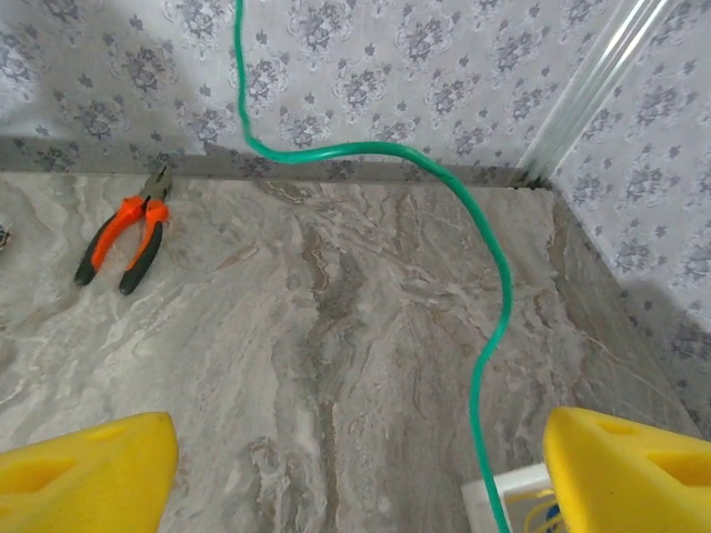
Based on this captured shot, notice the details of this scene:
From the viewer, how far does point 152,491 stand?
0.277 ft

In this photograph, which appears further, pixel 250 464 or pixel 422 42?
pixel 422 42

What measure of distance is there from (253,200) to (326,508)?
323 mm

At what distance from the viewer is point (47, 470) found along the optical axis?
2.84 inches

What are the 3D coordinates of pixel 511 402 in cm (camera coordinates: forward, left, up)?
(40.7, -14.6, -12.8)

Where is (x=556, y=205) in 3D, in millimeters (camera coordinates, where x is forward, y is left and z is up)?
(609, -280, 86)

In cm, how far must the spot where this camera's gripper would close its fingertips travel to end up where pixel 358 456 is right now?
28.1

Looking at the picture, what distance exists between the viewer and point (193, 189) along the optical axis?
48.6cm

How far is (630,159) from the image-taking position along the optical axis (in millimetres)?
522

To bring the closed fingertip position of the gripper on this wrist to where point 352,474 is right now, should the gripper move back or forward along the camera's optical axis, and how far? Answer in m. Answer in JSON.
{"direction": "forward", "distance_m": 0.246}

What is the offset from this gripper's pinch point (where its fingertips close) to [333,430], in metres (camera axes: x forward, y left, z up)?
(0.264, 0.020, -0.099)

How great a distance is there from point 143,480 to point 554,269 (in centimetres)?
53.2

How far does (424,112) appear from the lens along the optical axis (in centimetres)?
55.5

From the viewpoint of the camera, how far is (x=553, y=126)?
0.605 metres

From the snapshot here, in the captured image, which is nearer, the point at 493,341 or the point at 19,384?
the point at 19,384

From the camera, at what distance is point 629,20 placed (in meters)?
0.489

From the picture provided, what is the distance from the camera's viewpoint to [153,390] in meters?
0.347

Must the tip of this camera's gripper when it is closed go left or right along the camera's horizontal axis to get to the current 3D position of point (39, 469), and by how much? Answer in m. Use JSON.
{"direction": "left", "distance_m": 0.054}

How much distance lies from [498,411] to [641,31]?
1.494ft

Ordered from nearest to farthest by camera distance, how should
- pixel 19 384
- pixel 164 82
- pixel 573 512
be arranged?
pixel 573 512 < pixel 19 384 < pixel 164 82

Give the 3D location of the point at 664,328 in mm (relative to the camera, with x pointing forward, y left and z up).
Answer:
(486, -348, -69)

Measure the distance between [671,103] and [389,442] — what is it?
0.468 metres

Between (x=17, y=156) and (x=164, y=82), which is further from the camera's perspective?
(x=17, y=156)

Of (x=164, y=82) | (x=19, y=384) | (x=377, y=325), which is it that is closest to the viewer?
(x=19, y=384)

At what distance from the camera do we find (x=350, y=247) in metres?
0.482

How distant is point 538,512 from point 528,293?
0.239 metres

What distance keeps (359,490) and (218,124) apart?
42.0cm
